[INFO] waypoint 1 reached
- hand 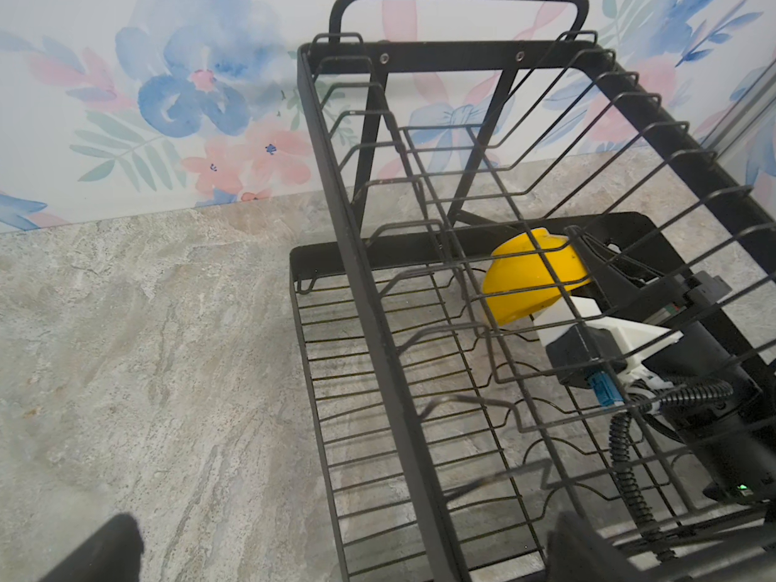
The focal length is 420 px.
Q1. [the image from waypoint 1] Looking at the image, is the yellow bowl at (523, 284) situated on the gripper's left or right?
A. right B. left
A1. A. right

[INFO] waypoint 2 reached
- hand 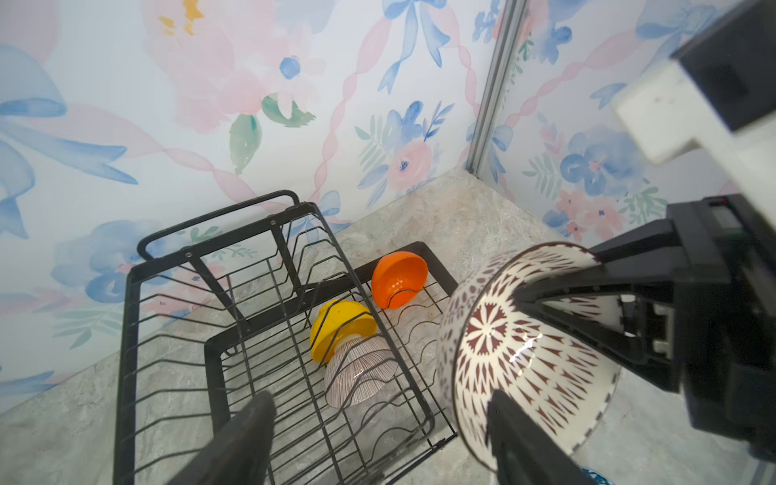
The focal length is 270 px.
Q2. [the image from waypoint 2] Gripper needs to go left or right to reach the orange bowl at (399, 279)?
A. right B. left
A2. A. right

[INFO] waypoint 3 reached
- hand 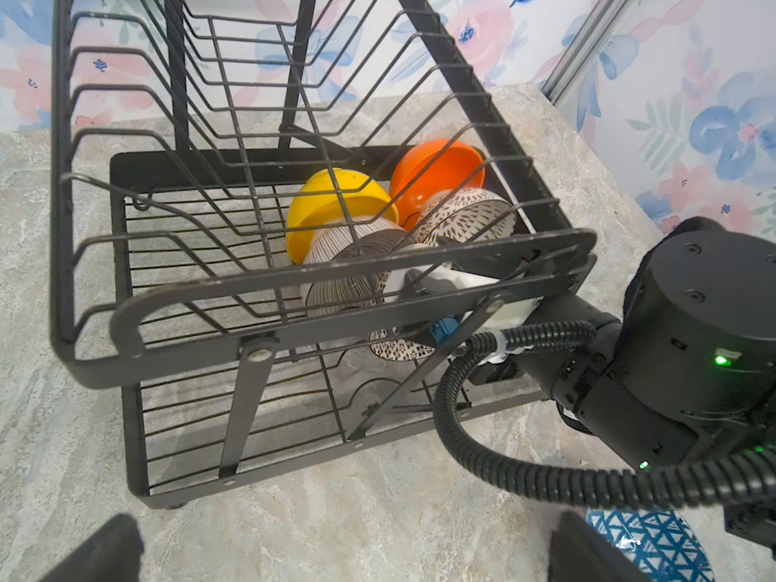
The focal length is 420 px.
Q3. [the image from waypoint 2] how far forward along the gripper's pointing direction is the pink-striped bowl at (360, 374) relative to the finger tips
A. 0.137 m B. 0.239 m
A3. B. 0.239 m

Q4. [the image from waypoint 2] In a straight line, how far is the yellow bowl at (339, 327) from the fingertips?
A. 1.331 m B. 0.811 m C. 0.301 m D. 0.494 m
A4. C. 0.301 m

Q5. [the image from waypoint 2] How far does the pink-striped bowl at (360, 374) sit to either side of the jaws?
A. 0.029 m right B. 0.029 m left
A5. B. 0.029 m left

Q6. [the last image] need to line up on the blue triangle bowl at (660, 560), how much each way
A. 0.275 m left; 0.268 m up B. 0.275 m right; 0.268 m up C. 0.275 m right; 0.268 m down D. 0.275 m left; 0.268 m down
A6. C. 0.275 m right; 0.268 m down

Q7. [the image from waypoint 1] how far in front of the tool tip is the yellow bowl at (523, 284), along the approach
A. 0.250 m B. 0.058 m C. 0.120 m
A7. A. 0.250 m

